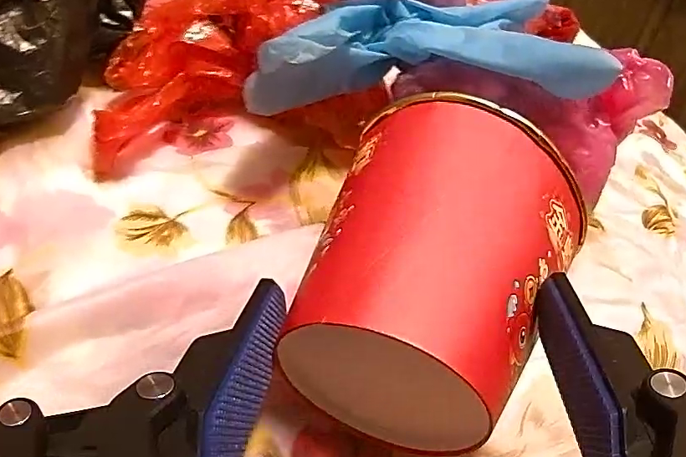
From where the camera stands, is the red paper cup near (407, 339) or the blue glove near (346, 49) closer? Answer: red paper cup
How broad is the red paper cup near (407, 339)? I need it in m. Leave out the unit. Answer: 0.052
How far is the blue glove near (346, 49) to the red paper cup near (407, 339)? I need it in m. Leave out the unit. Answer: 0.109
